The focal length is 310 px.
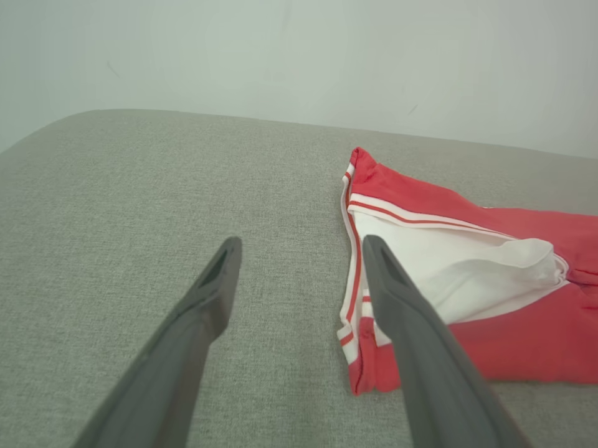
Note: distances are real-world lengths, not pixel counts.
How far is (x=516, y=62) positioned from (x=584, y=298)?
54.4cm

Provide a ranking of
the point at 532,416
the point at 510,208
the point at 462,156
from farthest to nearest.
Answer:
the point at 462,156, the point at 510,208, the point at 532,416

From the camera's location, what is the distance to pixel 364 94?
58.8 centimetres

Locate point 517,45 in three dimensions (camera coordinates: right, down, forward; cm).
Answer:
(39.5, -32.5, 54.1)

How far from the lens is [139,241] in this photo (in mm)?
218

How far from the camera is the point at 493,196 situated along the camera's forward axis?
12.28 inches

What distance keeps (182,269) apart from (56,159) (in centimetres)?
22.0

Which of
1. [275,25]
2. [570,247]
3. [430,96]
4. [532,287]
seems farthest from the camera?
[430,96]

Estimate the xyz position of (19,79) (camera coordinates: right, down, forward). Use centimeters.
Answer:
(-52.2, -27.1, 54.7)

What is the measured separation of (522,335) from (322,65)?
530 mm

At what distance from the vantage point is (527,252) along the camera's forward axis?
17.7cm

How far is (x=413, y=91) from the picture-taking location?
0.59m

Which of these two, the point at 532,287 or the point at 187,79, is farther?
the point at 187,79

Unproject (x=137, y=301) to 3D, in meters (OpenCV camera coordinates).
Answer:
(-0.100, 0.048, 0.184)

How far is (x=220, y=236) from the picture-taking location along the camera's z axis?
0.23 m

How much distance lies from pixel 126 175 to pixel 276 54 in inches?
15.26

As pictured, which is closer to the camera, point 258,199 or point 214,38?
point 258,199

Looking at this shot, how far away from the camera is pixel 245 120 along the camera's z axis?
1.384ft

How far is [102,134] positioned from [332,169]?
26.8 cm

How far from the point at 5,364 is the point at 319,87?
1.895ft

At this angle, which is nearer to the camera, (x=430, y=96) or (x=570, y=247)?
(x=570, y=247)

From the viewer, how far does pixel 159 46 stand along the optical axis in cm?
52.9

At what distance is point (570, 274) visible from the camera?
0.693 ft
